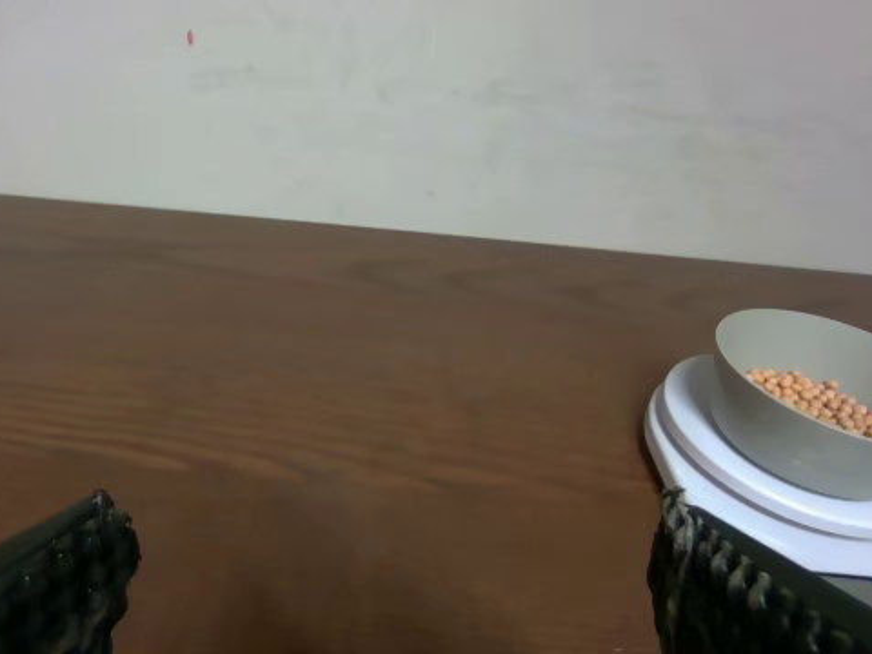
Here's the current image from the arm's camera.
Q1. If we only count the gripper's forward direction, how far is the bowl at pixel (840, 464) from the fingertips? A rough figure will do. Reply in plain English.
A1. The axial distance from the jaws to the bowl at pixel (840, 464) is 0.14 m.

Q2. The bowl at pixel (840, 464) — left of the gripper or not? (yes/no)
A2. No.

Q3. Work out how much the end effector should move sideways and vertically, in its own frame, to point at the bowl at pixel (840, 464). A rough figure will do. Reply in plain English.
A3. The sideways and vertical offset from the gripper's axis to the bowl at pixel (840, 464) is 0.20 m to the right and 0.10 m down.

